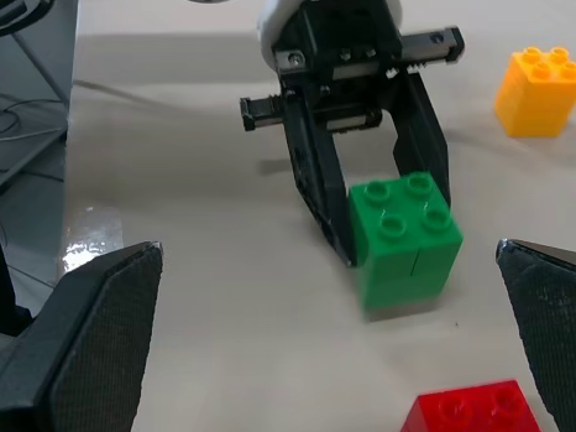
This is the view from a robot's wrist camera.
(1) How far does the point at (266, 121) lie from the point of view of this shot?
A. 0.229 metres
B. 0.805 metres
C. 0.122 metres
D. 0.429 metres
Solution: A.
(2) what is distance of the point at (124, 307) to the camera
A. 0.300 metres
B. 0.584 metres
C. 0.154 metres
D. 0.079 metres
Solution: D.
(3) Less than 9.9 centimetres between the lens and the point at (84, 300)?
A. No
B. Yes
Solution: B.
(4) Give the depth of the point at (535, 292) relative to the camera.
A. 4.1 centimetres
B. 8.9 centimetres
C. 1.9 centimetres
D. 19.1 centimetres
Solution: B.
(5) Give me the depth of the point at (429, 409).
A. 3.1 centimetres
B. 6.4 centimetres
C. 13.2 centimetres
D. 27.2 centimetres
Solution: C.
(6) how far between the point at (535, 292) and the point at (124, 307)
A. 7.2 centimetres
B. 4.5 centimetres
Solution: A.
